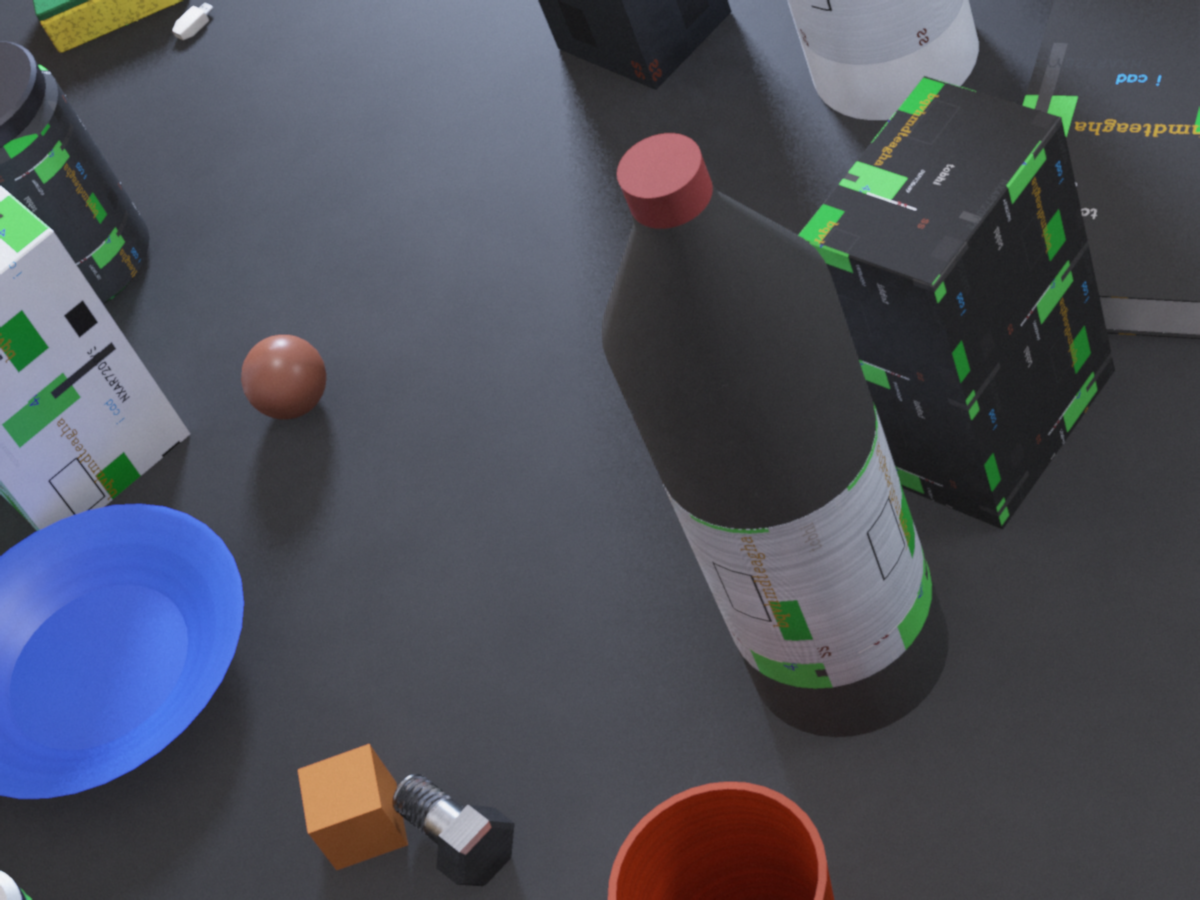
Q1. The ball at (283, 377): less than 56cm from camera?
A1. No.

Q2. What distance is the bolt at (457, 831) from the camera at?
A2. I'd say 106.2cm.

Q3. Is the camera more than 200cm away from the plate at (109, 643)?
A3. No.

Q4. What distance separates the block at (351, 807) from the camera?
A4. The block at (351, 807) sits about 108.2cm away.

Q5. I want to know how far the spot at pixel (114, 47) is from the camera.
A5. The camera is 151.2cm from the spot at pixel (114, 47).

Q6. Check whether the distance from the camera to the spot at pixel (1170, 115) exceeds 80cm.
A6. Yes.

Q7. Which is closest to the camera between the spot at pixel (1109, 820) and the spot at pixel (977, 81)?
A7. The closer one is the spot at pixel (1109, 820).

